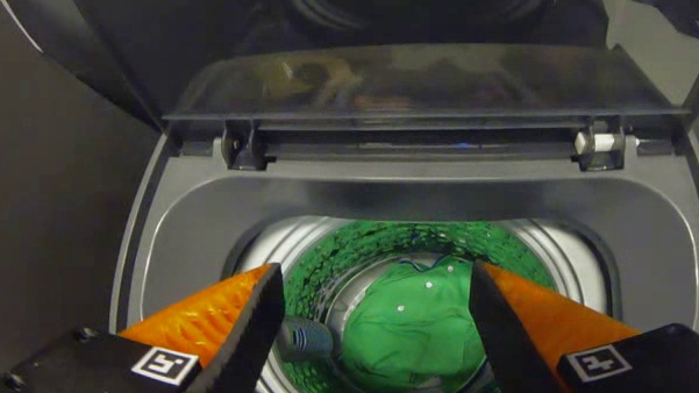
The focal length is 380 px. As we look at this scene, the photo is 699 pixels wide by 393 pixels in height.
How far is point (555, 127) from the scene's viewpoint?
7.13 inches

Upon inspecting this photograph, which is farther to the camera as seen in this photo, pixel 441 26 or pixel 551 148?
pixel 551 148

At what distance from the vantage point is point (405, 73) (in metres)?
0.17

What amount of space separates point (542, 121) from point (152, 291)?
0.866 ft

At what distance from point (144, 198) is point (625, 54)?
30.2cm

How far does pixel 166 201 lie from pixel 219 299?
136 mm

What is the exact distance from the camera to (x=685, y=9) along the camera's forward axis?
0.10m

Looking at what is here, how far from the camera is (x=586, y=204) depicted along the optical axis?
7.81 inches

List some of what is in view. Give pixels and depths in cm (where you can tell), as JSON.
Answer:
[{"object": "steel drum", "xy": [560, 265], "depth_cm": 23.1}, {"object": "green garment", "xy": [411, 335]}, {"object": "top-loading washing machine", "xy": [653, 236], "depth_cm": 17.4}]

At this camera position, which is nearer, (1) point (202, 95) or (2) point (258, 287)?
(2) point (258, 287)

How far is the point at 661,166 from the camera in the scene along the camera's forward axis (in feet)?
0.56

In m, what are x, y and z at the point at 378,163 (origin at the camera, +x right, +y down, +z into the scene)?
(0.016, -0.021, 0.208)

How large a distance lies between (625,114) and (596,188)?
5.2 centimetres

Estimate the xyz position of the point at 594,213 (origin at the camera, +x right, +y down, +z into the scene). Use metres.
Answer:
(0.154, 0.021, 0.204)

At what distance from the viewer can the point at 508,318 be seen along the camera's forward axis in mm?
110

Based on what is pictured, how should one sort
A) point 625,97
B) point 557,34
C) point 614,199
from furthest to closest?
point 614,199 → point 625,97 → point 557,34

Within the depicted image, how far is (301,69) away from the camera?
0.17m

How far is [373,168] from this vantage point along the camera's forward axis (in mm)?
207
